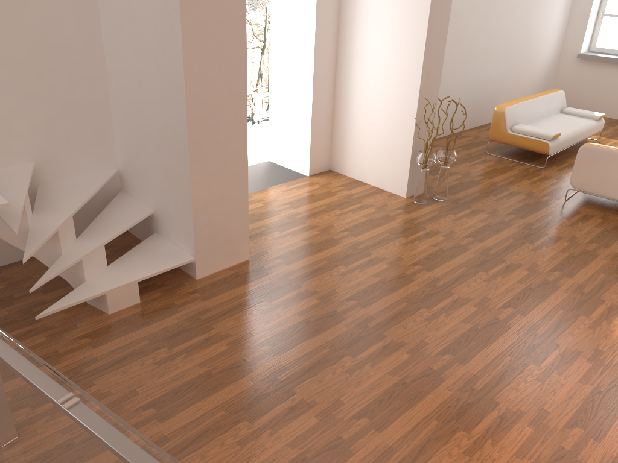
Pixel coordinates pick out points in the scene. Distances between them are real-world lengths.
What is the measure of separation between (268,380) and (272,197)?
2.76m

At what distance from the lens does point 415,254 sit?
455cm

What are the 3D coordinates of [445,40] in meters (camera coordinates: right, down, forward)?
(1.32, -1.86, 5.20)

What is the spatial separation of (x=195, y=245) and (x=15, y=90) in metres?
1.65

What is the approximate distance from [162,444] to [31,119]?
2.59 m

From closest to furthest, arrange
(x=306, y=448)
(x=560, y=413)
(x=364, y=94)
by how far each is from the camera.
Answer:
(x=306, y=448) → (x=560, y=413) → (x=364, y=94)

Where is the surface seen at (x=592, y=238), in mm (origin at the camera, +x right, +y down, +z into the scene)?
(2630, 64, 4967)

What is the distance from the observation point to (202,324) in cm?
353

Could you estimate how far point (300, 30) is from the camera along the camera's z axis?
5.64 metres

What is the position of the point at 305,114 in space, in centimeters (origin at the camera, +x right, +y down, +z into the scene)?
(-4, -130, 593)

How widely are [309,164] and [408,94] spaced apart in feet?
4.59

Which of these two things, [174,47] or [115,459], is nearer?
[115,459]

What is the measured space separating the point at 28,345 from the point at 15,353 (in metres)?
1.35

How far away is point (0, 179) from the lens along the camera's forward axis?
368cm

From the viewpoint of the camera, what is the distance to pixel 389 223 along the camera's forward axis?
5.08 meters

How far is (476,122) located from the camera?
8476 millimetres

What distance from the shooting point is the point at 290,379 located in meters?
3.09

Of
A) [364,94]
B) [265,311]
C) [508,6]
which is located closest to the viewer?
[265,311]

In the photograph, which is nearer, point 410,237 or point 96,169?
point 96,169

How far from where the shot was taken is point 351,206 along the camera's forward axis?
213 inches

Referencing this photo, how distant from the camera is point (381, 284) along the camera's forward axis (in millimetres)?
4084

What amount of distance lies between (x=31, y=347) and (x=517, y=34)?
26.6 ft

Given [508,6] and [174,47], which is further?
[508,6]
